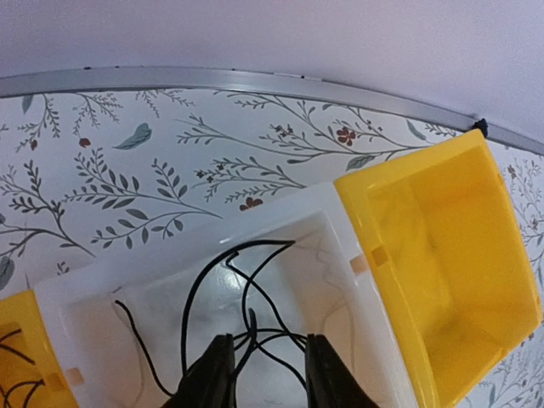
Should a person facing the camera turn right to look at the thin grey strip? Return JSON. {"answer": "yes"}
Pushing the yellow bin seen at (431,212) leftward: does that bring it nearer the image centre? Return JSON. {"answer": "yes"}
In the camera image, if the gripper moves a little to the left, is it moving away from or toward the thin grey strip? Return JSON. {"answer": "toward"}
Turn this picture through a half turn: is the yellow bin seen at (431,212) then on the left or right of it? Return JSON. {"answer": "left"}
